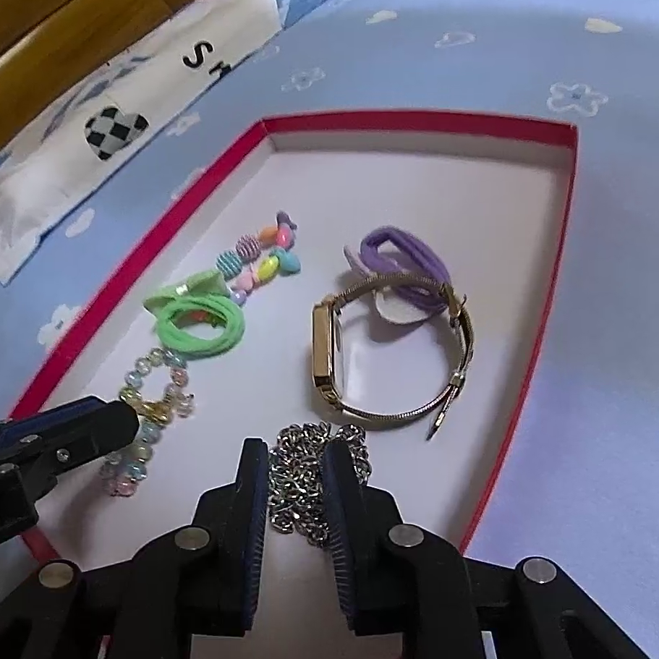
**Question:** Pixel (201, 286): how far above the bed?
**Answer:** 1.9 cm

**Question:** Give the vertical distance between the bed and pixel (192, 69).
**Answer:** 2.5 cm

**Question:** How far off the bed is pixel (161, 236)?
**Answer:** 2.1 cm

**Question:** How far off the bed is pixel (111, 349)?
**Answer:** 0.0 cm

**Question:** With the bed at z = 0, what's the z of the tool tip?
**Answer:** 3.1 cm

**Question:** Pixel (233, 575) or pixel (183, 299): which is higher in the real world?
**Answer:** pixel (233, 575)

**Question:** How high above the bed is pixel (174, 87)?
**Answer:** 2.1 cm

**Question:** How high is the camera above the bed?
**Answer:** 14.6 cm

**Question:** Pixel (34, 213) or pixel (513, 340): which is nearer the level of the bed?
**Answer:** pixel (513, 340)

